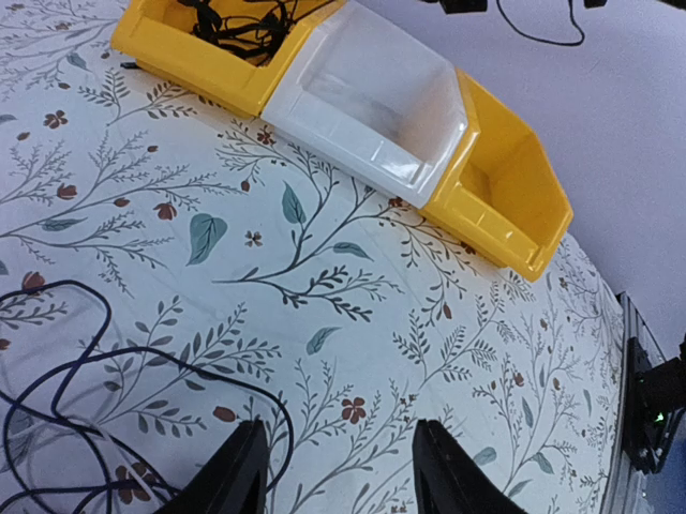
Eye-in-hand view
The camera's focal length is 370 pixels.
> How far into the scene is pixel column 326, row 262, counting from the camera? Tell me briefly.
Approximately 20.9cm.
> I'm wondering how far pixel column 294, row 107 is from pixel column 187, row 306. Tell me briefly.
Close to 13.3cm.
> Depth difference? pixel column 235, row 305 vs. pixel column 115, row 286. Tell me briefly.
Something like 2.6cm.
> Figure out whether pixel column 34, row 296 or pixel column 294, row 107 is nearer the camera. Tell me briefly.
Pixel column 34, row 296, I think.
> Checking: how far is pixel column 235, row 305 from pixel column 326, row 262? Tell me briefly.
It's about 6.2cm.
